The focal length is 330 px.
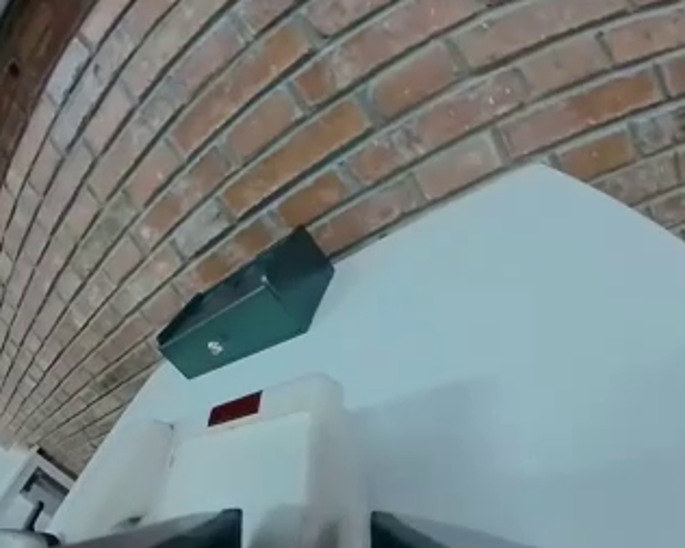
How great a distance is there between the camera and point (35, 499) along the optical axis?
3.275 ft

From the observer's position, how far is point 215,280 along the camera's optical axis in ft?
1.780

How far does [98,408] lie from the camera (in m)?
0.808

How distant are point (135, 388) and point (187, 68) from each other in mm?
748

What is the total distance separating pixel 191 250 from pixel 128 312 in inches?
9.59

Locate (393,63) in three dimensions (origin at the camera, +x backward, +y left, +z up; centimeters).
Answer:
(-38.2, -6.4, 25.4)

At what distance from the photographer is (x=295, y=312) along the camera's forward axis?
1.142 ft

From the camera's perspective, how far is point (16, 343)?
0.731 meters

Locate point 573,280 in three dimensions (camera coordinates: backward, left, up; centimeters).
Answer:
(-20.6, -15.6, 0.2)

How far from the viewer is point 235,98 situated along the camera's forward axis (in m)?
0.416

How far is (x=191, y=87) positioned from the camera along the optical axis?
16.23 inches

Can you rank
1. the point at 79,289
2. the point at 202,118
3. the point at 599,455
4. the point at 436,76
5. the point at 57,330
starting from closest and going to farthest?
the point at 599,455 < the point at 436,76 < the point at 202,118 < the point at 79,289 < the point at 57,330

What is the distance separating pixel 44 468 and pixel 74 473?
0.558 ft

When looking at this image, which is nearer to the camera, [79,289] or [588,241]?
[588,241]

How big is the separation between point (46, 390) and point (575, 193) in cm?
143.6

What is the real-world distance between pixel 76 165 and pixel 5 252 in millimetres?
389

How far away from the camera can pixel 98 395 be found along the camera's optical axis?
0.774 meters

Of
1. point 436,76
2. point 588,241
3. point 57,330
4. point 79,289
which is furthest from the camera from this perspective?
point 57,330

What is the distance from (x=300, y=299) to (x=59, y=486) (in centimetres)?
195.6

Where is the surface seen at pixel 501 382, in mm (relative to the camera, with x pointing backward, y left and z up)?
(-173, -92, -58)

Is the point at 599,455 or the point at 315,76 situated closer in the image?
the point at 599,455

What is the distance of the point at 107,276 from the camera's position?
570 millimetres

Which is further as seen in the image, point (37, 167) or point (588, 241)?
point (37, 167)
